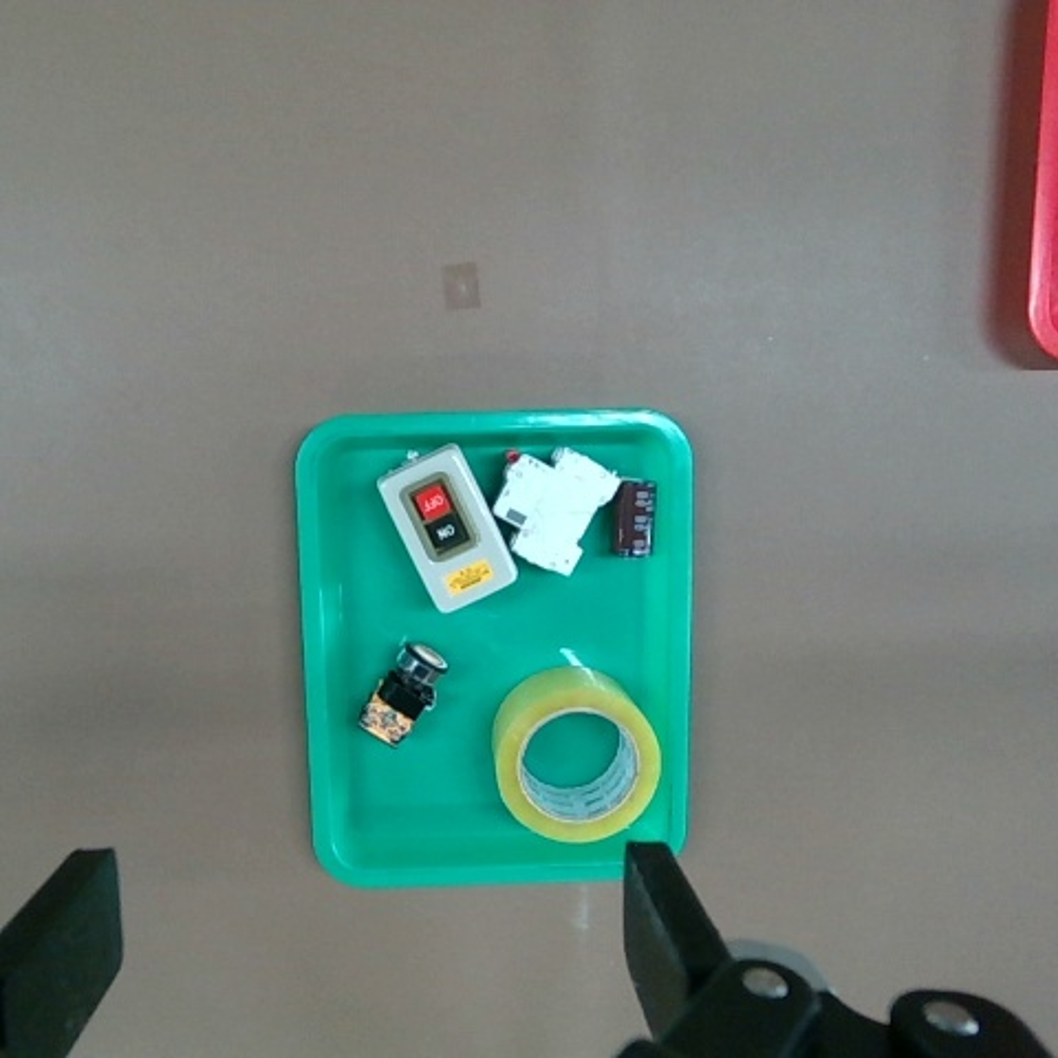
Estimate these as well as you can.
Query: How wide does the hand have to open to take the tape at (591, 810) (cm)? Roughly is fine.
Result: 11 centimeters.
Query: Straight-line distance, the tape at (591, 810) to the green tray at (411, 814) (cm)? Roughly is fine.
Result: 13 centimeters.
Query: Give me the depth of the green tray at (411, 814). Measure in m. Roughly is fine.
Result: 0.63 meters.
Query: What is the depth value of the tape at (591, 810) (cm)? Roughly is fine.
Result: 59 centimeters.
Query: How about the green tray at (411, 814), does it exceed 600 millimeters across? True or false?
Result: False.
